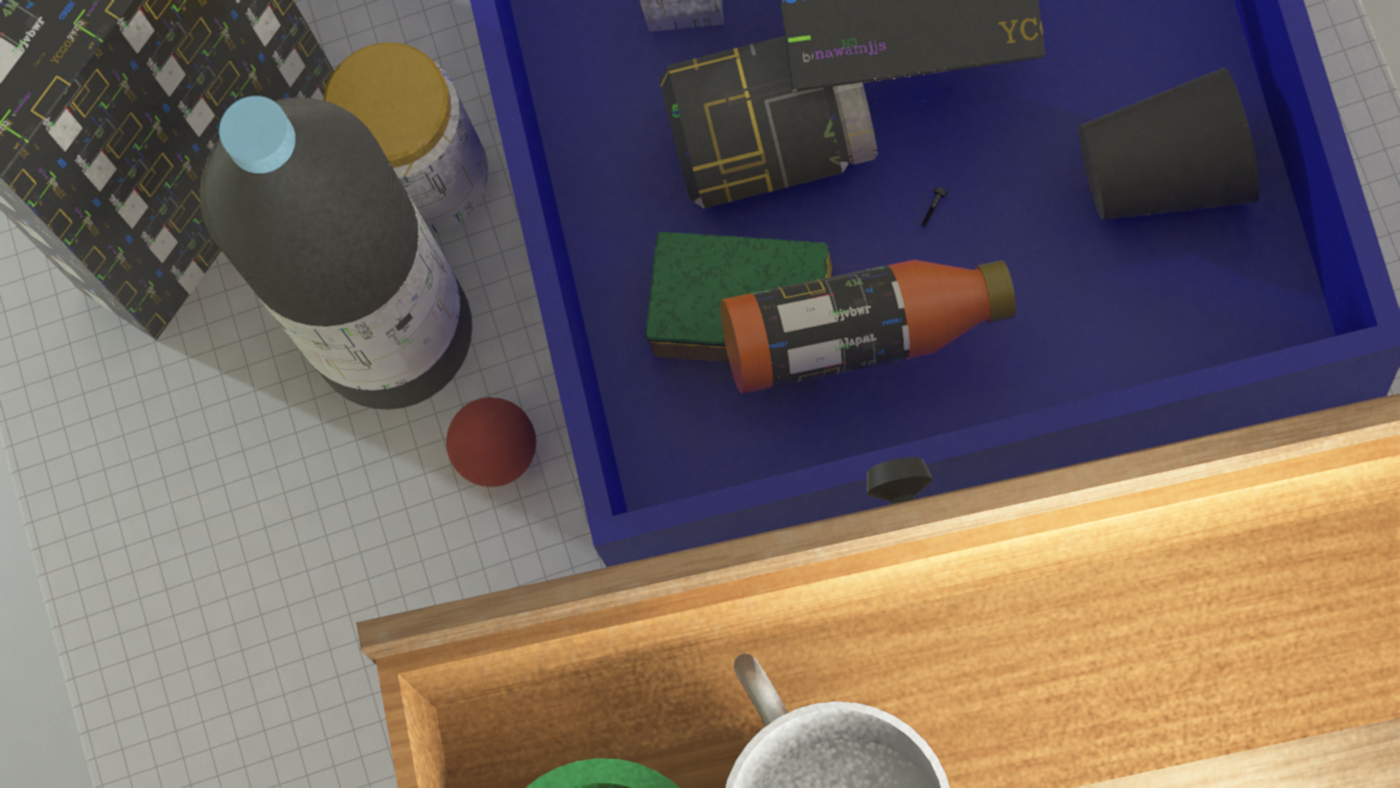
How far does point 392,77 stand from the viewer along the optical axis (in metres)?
1.562

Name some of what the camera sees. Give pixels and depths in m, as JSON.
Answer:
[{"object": "cup", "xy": [1172, 152], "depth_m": 1.564}, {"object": "ball", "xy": [491, 442], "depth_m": 1.581}]

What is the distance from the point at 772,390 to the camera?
161.8 cm

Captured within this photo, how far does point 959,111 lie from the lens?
1.649 m

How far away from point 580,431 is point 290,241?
0.184m

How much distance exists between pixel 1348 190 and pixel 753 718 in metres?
0.413

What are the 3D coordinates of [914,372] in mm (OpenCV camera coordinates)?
(112, -11, 1613)

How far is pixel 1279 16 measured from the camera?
1531mm

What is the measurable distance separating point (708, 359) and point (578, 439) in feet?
0.469

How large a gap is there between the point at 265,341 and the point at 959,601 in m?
0.492

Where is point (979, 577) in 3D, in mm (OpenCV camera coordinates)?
(117, 77, 1299)

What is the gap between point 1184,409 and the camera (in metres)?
1.495

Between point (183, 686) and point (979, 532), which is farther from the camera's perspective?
point (183, 686)

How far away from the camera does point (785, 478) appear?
1.485 m

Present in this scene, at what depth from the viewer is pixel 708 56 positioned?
1608 millimetres

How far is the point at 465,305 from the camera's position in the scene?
162.9 cm

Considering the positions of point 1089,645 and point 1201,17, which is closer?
point 1089,645

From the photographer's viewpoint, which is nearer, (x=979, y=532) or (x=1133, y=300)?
(x=979, y=532)
